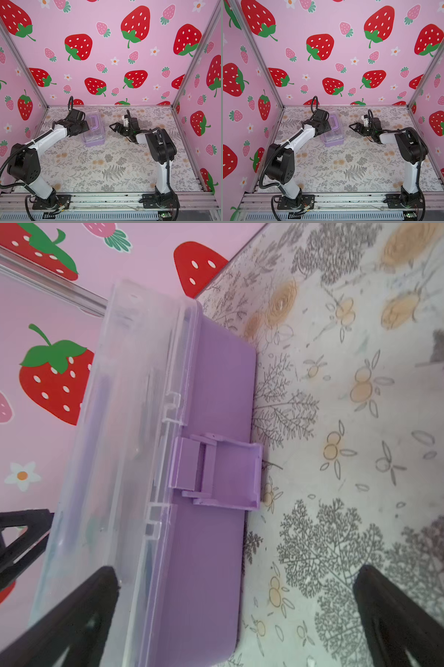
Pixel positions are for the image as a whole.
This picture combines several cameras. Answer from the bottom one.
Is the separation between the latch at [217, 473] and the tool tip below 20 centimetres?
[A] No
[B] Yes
[B]
